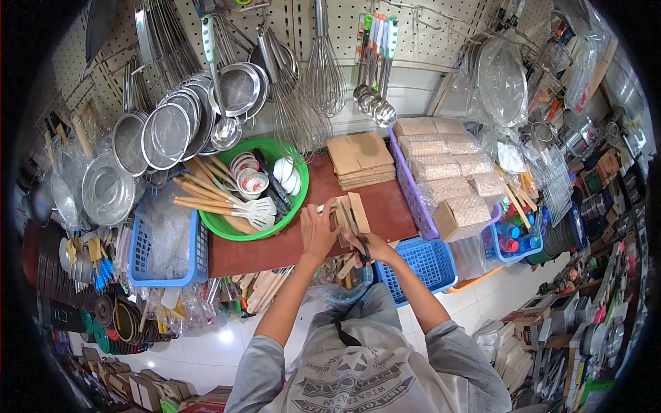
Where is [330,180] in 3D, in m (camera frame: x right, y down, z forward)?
(-0.031, -0.097, 0.752)

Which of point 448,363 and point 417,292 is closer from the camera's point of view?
point 448,363

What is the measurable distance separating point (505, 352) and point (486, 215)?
51.80 inches

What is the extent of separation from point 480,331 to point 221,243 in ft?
5.633

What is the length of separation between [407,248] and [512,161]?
2.391 ft

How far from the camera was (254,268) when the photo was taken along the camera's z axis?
596 mm

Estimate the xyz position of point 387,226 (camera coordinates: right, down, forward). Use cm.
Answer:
(15.7, 5.9, 67.5)

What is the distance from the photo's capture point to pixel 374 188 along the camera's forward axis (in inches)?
29.87

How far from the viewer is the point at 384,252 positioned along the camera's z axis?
0.477 m

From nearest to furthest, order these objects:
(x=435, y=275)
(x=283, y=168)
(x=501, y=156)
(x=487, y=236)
(x=283, y=168)
(x=501, y=156)
(x=487, y=236)
(x=435, y=275)

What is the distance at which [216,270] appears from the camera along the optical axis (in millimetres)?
579

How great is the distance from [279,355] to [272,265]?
31.7 centimetres

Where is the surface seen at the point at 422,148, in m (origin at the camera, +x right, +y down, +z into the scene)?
(0.246, -0.176, 0.573)

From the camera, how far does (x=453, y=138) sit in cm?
60.5

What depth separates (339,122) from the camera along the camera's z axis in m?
0.716

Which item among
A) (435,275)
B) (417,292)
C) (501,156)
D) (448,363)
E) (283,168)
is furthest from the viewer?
(435,275)

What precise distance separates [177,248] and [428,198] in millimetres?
798

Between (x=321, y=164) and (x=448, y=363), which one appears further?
(x=321, y=164)

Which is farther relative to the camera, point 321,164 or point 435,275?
point 435,275

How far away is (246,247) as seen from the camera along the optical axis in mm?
628

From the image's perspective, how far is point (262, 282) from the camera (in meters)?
0.918

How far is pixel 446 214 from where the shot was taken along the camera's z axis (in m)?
0.464

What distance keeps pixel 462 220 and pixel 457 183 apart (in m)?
0.144
